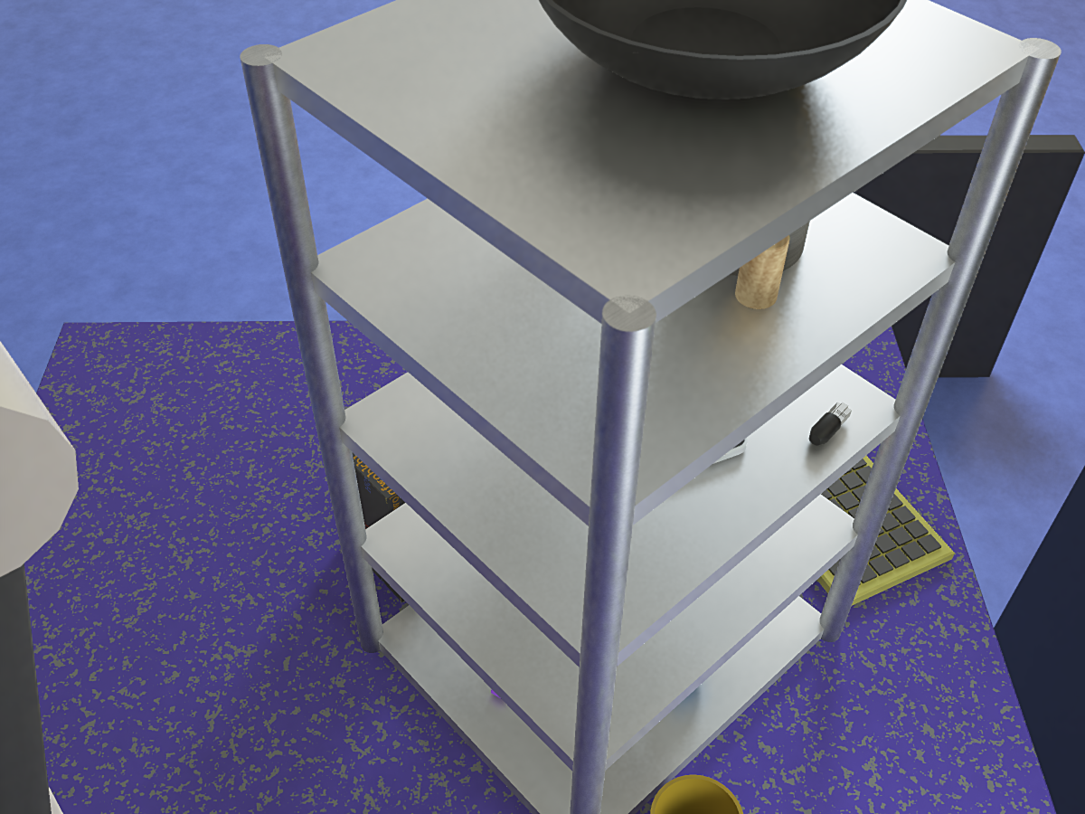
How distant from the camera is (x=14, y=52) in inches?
136.92

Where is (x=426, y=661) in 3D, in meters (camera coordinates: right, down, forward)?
(-0.101, 0.221, 0.981)

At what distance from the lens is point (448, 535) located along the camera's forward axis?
734 mm

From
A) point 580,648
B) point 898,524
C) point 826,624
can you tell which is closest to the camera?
point 580,648

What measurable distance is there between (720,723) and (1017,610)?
999 mm

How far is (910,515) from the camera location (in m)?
1.094

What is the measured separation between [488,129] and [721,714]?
59.1 cm

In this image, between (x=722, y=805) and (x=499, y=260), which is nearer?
(x=499, y=260)

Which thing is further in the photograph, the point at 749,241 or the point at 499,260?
the point at 499,260

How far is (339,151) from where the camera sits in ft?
10.290

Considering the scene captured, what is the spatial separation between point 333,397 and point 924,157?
1.663m

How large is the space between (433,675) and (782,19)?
0.612 m

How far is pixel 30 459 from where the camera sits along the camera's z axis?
480 mm

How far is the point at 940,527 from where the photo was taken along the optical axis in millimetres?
1105

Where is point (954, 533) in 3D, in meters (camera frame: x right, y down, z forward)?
(0.401, 0.123, 1.100)

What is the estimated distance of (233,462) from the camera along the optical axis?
1153 millimetres

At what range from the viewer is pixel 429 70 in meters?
0.579
